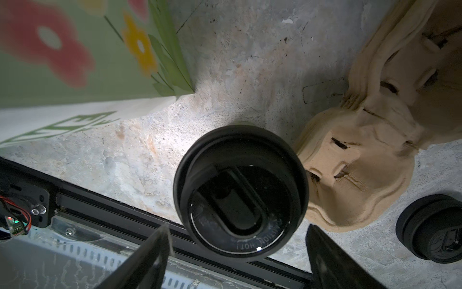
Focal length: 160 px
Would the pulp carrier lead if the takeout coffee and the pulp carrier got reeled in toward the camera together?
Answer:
No
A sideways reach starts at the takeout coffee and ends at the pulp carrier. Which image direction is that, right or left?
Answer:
Right
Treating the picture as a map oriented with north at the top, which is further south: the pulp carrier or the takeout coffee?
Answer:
The takeout coffee
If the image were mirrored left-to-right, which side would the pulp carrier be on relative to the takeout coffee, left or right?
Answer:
Left
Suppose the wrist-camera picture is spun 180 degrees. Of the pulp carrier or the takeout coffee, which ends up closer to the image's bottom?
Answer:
The pulp carrier
